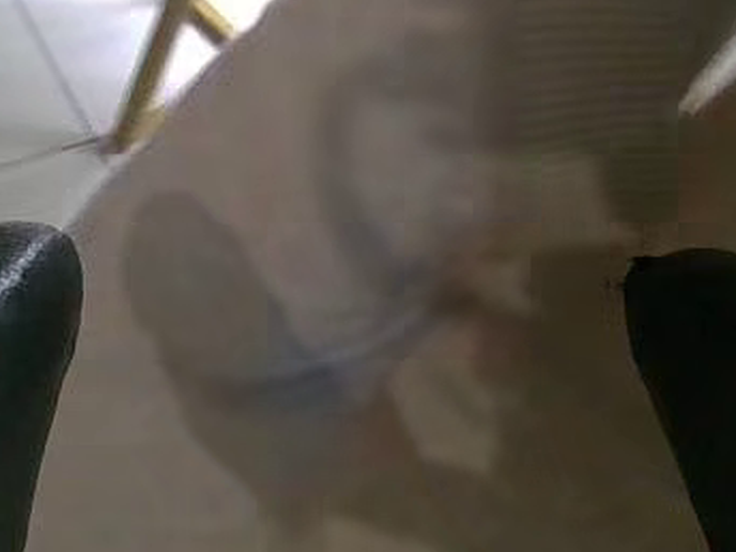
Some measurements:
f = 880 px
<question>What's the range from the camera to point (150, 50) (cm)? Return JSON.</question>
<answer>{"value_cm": 81.4}</answer>
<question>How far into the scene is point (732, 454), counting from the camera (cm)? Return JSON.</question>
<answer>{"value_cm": 8.8}</answer>
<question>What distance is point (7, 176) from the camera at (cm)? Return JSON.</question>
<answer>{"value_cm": 83.2}</answer>
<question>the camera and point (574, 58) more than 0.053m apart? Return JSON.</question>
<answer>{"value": true}</answer>
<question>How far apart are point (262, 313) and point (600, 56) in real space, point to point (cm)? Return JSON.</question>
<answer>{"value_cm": 6.7}</answer>
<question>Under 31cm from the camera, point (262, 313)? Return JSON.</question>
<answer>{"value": true}</answer>
